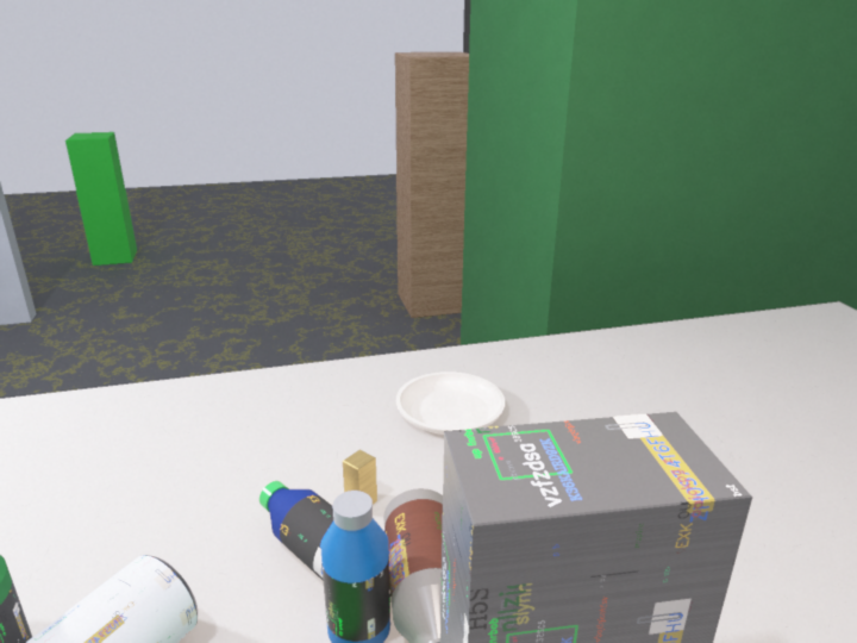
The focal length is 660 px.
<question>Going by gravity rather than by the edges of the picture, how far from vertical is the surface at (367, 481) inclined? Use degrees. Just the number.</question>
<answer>0</answer>
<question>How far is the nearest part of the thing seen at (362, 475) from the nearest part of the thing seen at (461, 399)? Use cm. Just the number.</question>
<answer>12</answer>
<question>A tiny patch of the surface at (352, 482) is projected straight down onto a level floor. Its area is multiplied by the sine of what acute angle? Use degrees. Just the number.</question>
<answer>0</answer>
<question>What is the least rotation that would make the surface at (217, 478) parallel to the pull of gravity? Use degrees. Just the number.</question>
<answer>90</answer>
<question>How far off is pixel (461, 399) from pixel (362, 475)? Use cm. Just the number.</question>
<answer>25</answer>
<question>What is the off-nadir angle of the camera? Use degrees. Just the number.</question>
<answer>65</answer>
